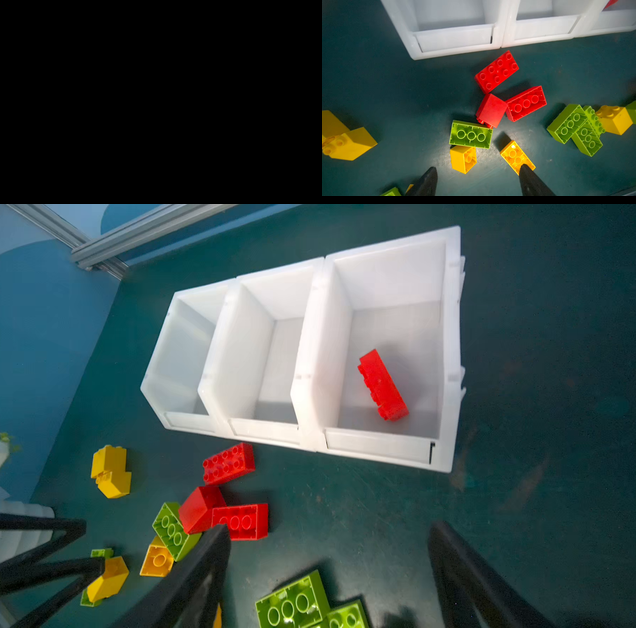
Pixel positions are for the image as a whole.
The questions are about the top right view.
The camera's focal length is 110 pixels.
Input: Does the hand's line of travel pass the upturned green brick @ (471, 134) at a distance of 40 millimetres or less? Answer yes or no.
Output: yes
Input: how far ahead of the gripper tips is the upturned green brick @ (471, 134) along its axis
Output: Approx. 3.0 inches.
